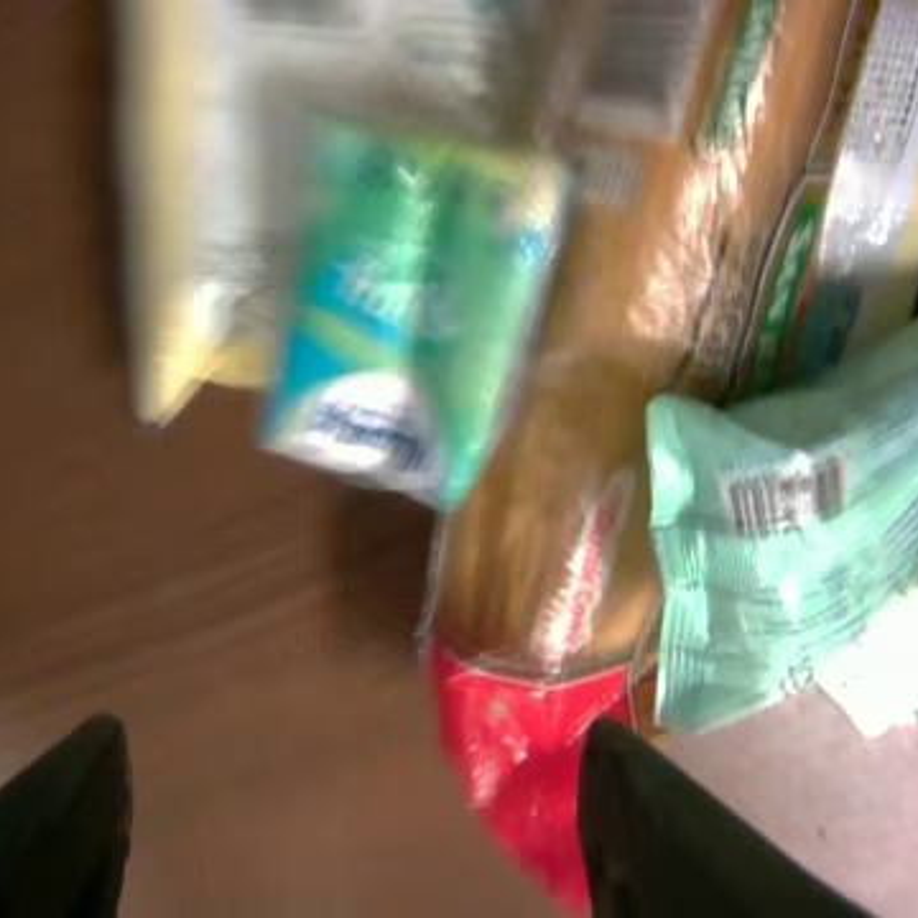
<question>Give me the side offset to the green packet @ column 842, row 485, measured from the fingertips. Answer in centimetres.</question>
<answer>Taken left-right from the claw, the green packet @ column 842, row 485 is located 10.2 cm right.</answer>
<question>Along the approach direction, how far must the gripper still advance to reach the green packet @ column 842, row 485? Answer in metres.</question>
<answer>In the gripper's forward direction, the gap from the tips to the green packet @ column 842, row 485 measures 0.081 m.</answer>
